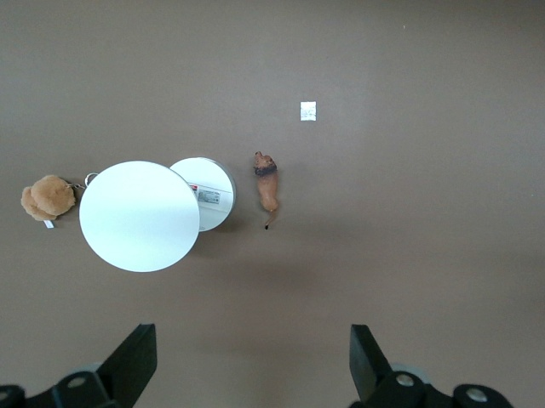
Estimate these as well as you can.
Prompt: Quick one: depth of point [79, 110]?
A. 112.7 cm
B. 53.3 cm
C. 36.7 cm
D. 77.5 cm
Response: B

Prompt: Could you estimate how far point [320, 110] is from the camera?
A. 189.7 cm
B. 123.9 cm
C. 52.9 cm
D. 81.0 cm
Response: C

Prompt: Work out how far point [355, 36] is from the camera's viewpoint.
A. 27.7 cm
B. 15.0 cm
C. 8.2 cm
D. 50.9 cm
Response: D

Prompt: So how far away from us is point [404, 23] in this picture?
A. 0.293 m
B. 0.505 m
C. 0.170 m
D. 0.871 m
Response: B

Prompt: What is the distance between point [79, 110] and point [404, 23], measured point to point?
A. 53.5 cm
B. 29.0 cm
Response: A

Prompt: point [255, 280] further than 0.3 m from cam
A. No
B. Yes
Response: B

